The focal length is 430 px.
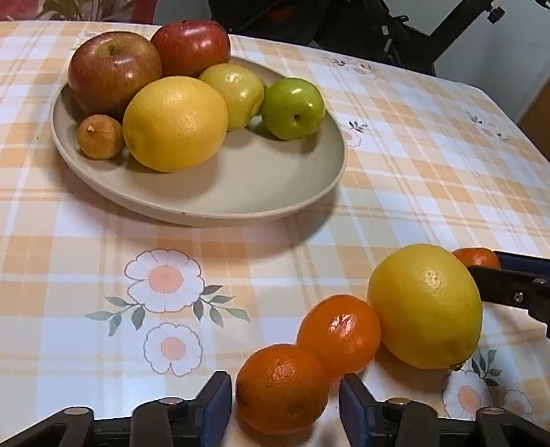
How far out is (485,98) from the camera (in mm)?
602

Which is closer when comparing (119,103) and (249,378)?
(249,378)

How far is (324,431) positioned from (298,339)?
0.04 metres

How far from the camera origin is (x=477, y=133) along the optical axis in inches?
18.36

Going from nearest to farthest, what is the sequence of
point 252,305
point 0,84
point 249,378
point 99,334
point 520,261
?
point 249,378, point 99,334, point 252,305, point 520,261, point 0,84

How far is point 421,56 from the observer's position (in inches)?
43.78

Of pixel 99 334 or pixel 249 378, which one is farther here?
pixel 99 334

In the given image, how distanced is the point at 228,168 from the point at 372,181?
0.11 meters

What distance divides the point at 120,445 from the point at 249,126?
0.26m

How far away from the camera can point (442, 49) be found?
107.6cm

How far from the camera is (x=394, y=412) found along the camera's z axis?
3.95 inches

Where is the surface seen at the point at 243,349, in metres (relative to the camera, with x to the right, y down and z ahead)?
(-0.015, 0.058, 0.194)

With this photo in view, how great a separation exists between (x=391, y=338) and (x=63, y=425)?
0.15 metres

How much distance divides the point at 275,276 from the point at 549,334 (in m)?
0.14

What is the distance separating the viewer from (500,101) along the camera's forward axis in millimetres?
1282

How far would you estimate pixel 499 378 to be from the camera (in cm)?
22.4

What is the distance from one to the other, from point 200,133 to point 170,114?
0.066 ft

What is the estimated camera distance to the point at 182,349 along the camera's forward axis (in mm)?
185

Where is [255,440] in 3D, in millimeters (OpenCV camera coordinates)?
(-9, 91, 165)

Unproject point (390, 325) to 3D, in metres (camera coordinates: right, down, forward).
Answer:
(0.054, 0.047, 0.193)

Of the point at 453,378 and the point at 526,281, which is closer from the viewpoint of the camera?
the point at 526,281

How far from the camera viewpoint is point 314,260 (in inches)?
9.69

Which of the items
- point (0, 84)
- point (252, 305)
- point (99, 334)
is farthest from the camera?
point (0, 84)
